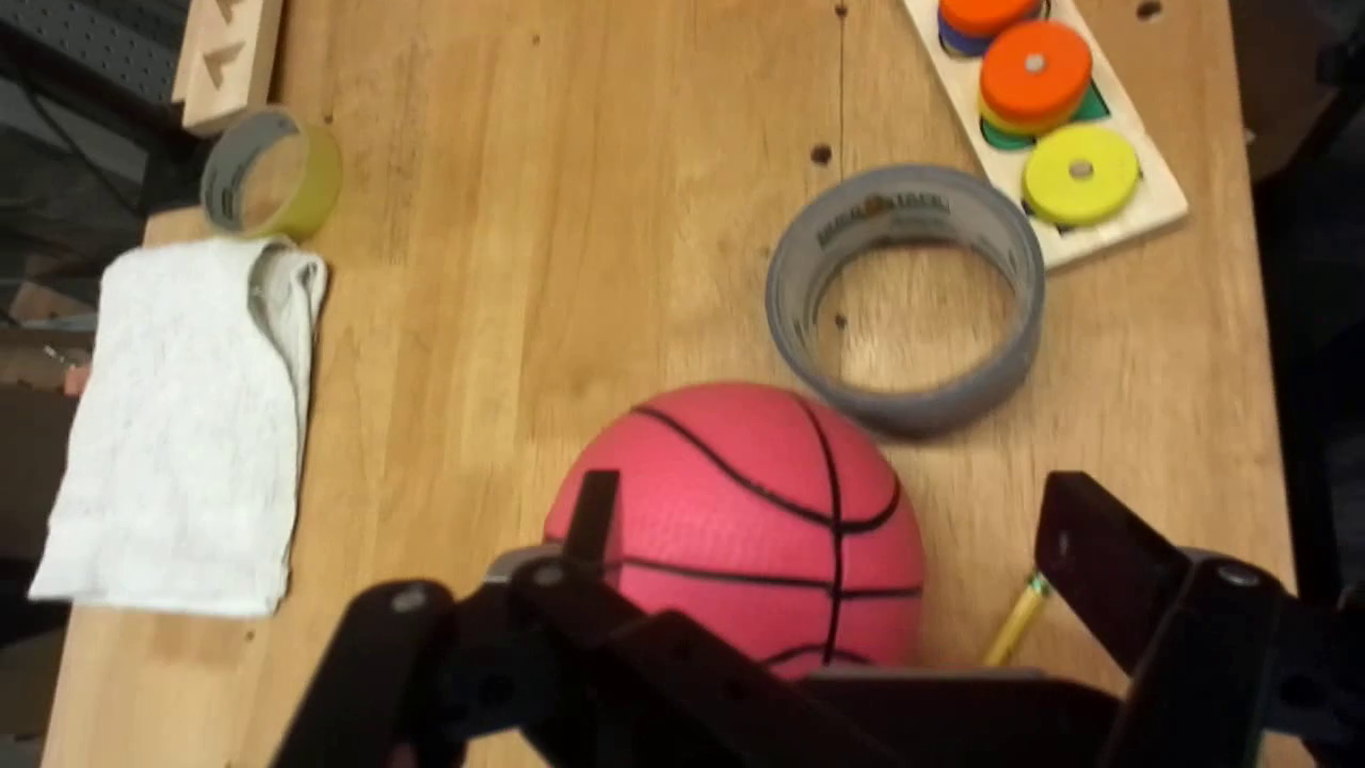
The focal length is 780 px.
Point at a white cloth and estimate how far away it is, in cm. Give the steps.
Location: (191, 426)
Edges: (155, 611), (205, 240)
Span in pixels = sqrt((205 - 155)^2 + (611 - 240)^2) = 374 px
Physical span: about 20.9 cm
Depth = focal length * physical span / span in pixels = 780 * 20.9 / 374 = 43.6 cm
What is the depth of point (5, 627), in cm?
73.1
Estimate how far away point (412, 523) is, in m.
0.376
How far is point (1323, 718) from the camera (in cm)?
11.2
